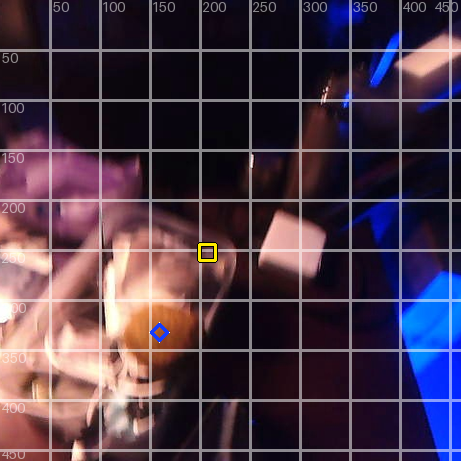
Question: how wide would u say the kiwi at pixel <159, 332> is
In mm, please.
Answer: about 59 mm

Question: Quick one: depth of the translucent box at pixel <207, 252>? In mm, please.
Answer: about 453 mm

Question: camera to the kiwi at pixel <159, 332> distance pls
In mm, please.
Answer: about 366 mm

